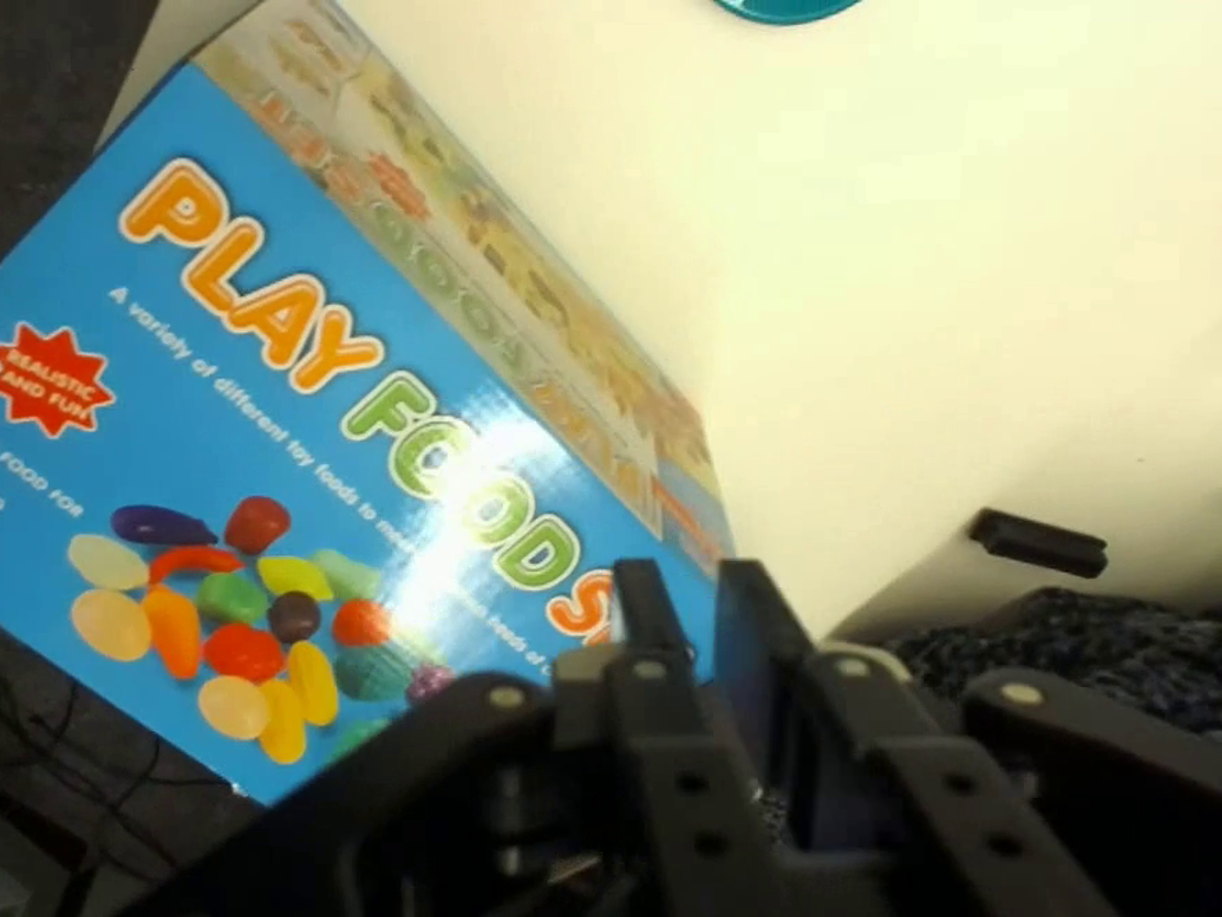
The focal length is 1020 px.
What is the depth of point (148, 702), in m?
0.354
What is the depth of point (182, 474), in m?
0.316
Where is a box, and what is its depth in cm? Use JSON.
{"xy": [286, 351], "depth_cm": 30.1}
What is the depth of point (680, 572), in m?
0.360
